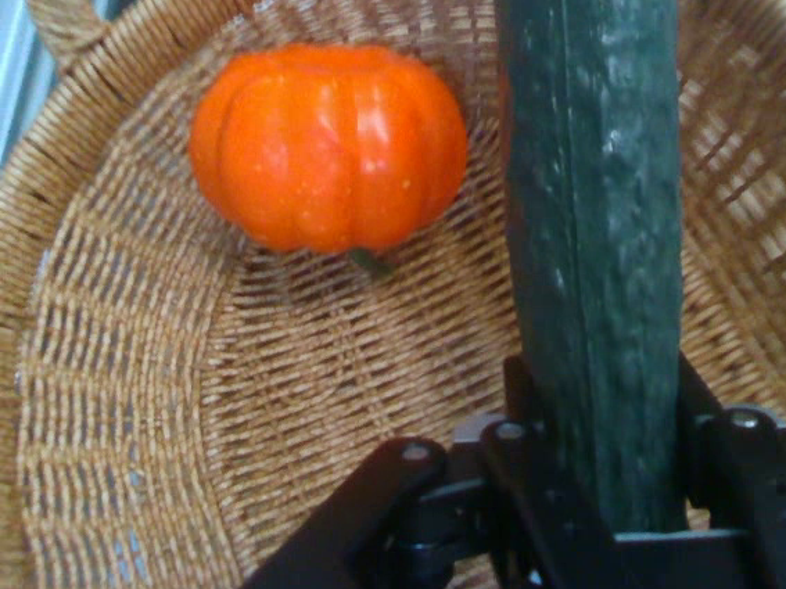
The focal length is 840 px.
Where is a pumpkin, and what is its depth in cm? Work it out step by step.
Position in the image: (329, 147)
Endpoints: (189, 145), (467, 151)
Span in the image = √((467 - 189)² + (151 - 145)²) = 278 px
True span ≈ 8.1 cm
Depth = focal length · true span / span in the image = 840 · 8.1 / 278 = 24.5 cm
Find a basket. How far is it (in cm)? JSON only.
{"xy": [125, 388], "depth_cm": 28.1}
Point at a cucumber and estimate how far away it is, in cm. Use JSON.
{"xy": [594, 208], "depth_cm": 14.5}
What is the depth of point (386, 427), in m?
0.269
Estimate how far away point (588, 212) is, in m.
0.145
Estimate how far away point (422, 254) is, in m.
0.284
